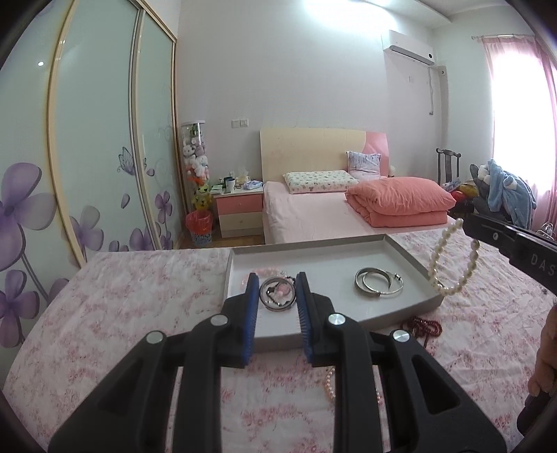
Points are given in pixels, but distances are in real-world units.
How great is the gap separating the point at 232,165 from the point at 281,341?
2158mm

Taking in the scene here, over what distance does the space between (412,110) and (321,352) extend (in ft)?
10.169

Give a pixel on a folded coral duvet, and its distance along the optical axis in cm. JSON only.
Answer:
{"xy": [400, 202], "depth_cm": 112.5}

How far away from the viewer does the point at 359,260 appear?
0.393 meters

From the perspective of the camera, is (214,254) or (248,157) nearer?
(214,254)

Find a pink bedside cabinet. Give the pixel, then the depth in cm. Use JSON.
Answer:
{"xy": [238, 212], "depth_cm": 201.1}

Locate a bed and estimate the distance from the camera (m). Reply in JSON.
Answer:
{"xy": [313, 212], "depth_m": 1.459}

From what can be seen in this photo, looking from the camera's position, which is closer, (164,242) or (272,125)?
(164,242)

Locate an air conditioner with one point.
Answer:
(407, 47)

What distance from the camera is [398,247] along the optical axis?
1.233 ft

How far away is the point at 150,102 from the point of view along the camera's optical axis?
4.240 ft

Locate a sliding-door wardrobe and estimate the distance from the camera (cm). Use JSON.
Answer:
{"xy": [104, 146], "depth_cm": 84.2}

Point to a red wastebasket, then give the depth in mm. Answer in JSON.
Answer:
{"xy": [199, 228], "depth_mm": 1897}

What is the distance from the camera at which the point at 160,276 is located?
362mm

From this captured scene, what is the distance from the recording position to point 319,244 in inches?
16.20

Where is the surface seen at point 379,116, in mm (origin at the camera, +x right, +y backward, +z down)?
(1212, -2100, -1317)

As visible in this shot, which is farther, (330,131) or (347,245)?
(330,131)

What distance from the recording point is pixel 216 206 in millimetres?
2071

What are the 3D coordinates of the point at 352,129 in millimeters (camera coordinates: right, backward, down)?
(840, -2134, -1099)

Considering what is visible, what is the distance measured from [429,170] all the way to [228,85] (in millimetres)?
2839

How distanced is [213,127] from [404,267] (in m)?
2.172

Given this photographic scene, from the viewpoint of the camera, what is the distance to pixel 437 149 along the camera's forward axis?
1.906 metres

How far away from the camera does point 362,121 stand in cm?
211.2
